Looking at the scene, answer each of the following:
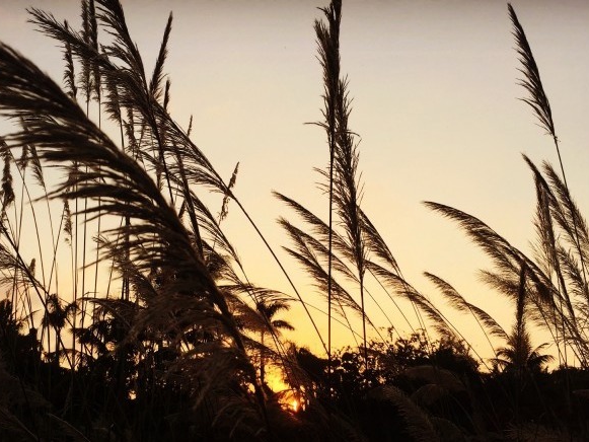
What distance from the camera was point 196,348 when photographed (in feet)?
5.39

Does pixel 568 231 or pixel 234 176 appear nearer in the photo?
pixel 568 231

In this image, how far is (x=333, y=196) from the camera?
2673mm

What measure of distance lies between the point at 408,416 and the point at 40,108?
1.92 meters

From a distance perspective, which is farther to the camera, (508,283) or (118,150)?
(508,283)

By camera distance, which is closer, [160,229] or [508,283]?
[160,229]

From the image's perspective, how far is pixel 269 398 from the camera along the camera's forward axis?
108 inches

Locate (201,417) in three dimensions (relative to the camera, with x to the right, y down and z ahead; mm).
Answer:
(-536, 1125, 3345)

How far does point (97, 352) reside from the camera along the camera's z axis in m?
3.91

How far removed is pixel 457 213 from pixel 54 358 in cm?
244

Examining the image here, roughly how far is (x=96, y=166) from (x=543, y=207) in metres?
2.48

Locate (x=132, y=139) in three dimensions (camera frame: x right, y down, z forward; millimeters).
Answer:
(-980, -493, 3516)

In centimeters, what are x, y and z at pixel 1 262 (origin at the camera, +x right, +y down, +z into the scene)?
(-170, 24, 337)

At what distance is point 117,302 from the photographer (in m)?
3.20

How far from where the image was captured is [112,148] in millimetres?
1367

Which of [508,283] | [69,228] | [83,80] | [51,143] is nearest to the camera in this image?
[51,143]

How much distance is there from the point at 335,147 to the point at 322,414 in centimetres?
113

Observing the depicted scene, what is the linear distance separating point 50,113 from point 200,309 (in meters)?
0.63

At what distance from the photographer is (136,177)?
1399 millimetres

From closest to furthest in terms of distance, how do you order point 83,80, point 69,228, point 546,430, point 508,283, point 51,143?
point 51,143, point 546,430, point 508,283, point 83,80, point 69,228

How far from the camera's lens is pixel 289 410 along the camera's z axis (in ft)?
8.46

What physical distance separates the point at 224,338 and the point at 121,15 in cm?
144

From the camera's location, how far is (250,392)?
6.57 feet
